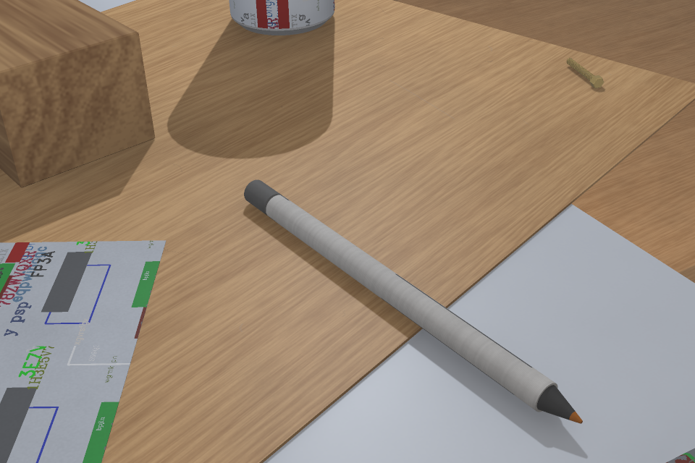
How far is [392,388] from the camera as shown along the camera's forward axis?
223mm

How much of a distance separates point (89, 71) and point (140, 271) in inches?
3.33

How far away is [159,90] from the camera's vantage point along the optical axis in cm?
37.3

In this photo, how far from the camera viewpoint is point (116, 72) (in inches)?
12.29

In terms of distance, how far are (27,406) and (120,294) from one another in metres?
0.047

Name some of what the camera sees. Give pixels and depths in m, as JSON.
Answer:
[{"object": "pen", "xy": [415, 304], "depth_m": 0.238}]

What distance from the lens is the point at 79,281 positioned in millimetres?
261

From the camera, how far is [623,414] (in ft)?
0.706

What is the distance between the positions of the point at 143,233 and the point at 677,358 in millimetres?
167

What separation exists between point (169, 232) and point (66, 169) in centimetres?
6.0

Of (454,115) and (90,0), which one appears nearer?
(454,115)

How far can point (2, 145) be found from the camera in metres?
0.303

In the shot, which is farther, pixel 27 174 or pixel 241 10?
pixel 241 10

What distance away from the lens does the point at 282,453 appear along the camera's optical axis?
0.677 feet

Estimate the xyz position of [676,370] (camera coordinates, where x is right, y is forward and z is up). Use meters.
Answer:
(0.087, 0.228, -0.037)

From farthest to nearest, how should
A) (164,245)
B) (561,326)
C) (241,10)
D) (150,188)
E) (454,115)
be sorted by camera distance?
(241,10) → (454,115) → (150,188) → (164,245) → (561,326)

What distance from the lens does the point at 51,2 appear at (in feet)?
1.106

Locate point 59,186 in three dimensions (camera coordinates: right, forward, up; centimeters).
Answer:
(-10.3, 30.7, 1.6)
